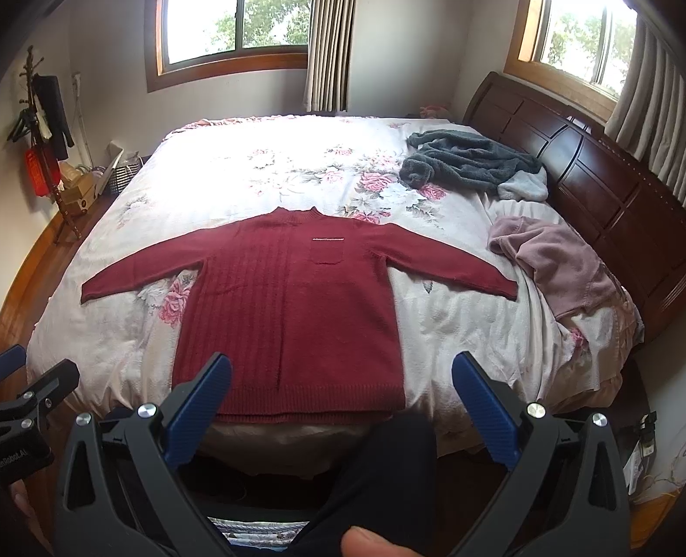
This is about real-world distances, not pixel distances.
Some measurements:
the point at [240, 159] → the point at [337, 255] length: 76.6 cm
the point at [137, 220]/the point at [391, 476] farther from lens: the point at [137, 220]
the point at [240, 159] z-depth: 105.1 cm
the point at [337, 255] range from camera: 64.7 cm
